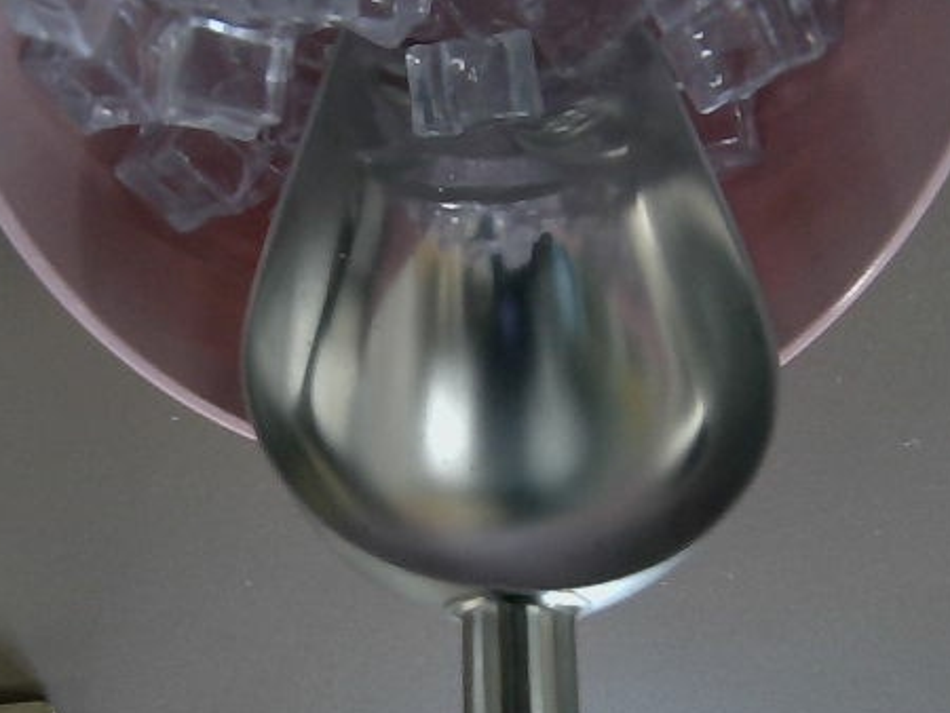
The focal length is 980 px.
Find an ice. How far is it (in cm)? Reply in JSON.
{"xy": [469, 83], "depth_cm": 16.2}
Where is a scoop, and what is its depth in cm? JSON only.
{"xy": [511, 368], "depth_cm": 13.1}
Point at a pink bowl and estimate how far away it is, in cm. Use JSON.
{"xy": [868, 129], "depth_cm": 20.7}
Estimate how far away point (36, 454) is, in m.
0.299
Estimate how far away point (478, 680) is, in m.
0.122
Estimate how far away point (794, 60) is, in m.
0.212
